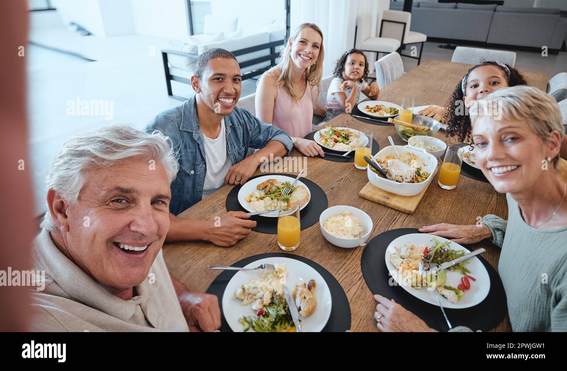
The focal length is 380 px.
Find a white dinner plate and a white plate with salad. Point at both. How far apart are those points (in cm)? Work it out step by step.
White dinner plate: pixel (291, 279), depth ≈ 94.9 cm
White plate with salad: pixel (277, 303), depth ≈ 87.1 cm
Difference across the image ≈ 5.0 cm
Depth difference = 94.9 - 87.1 = 7.8 cm
Straight-line distance = sqrt(difference across the image^2 + depth difference^2) = sqrt(5.0^2 + 7.8^2) = 9.3 cm
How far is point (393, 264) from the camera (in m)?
0.996
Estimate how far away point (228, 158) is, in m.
1.571
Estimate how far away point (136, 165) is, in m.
0.768
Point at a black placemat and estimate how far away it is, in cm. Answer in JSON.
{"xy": [425, 310], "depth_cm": 89.2}
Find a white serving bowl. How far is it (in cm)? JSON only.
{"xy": [403, 185], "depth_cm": 125.4}
